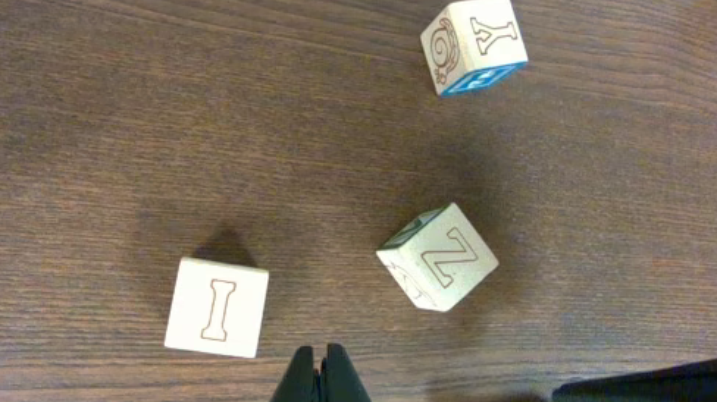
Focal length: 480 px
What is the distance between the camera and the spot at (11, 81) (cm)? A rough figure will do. Looks like 18 centimeters.
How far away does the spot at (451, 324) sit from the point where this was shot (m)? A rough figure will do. That's 0.21 meters.
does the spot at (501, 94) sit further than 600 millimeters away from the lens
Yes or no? no
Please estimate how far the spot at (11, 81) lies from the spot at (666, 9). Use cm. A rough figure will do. Somewhere around 33 centimeters.
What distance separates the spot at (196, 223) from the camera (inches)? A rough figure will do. Roughly 7 inches from the viewpoint.
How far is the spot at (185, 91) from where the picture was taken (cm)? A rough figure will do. It's roughly 19 centimeters from the lens.
